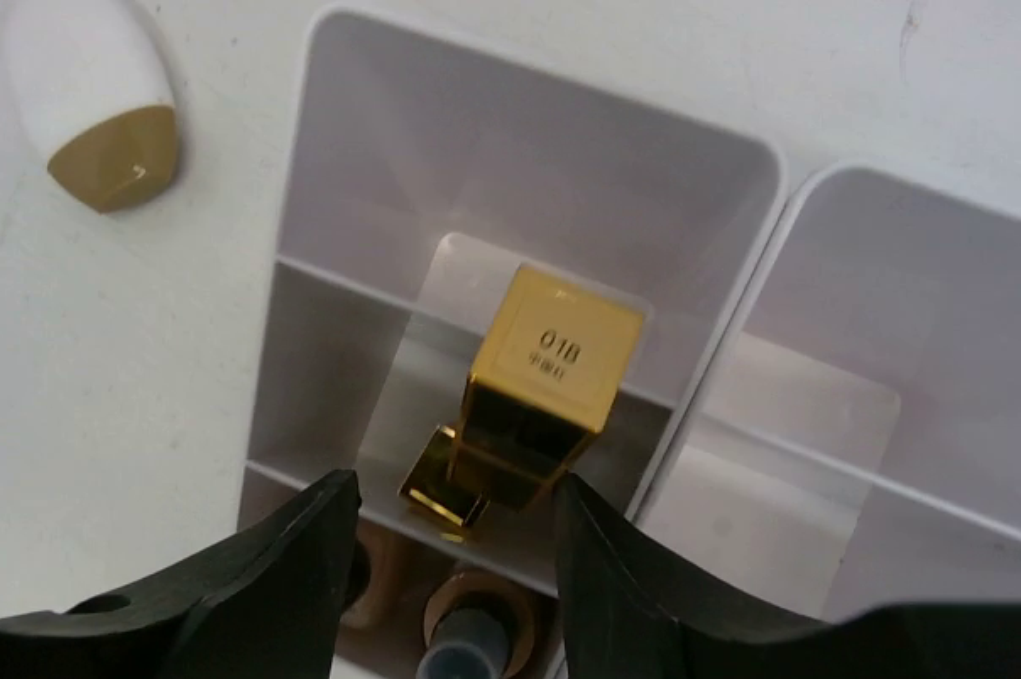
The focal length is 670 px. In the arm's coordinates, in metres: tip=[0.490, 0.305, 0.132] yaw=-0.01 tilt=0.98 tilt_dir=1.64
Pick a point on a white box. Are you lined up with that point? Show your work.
White box: pixel (513, 169)
Going straight down, the gripper lands at: (468, 486)
Gap right in the image ~ 0.012 m
Gap up in the image ~ 0.078 m
Image right, in the arm's axes = (cos(yaw), sin(yaw)) = (cos(-0.01), sin(-0.01)) = (1.000, -0.010)
Image up, in the arm's axes = (-sin(yaw), cos(yaw)) = (0.010, 1.000)
Move = gap right * image right + gap up * image up = 0.012 * (1.000, -0.010) + 0.078 * (0.010, 1.000) = (0.013, 0.078) m
New position = tip + move = (0.490, 0.305) + (0.013, 0.078) = (0.503, 0.383) m
Length of the move = sqrt(0.013**2 + 0.078**2) = 0.079 m
Lined up (within 0.02 m)? 0.079 >= 0.02, so no
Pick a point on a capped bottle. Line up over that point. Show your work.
Capped bottle: pixel (455, 674)
Going straight down, the gripper lands at: (468, 486)
Gap right in the image ~ -0.001 m
Gap up in the image ~ -0.043 m
Image right, in the arm's axes = (cos(yaw), sin(yaw)) = (cos(-0.01), sin(-0.01)) = (1.000, -0.010)
Image up, in the arm's axes = (-sin(yaw), cos(yaw)) = (0.010, 1.000)
Move = gap right * image right + gap up * image up = -0.001 * (1.000, -0.010) + (-0.043) * (0.010, 1.000) = (-0.001, -0.043) m
New position = tip + move = (0.490, 0.305) + (-0.001, -0.043) = (0.489, 0.262) m
Length of the move = sqrt((-0.001)**2 + (-0.043)**2) = 0.043 m
Already lined up (within 0.02 m)? 0.043 >= 0.02, so no
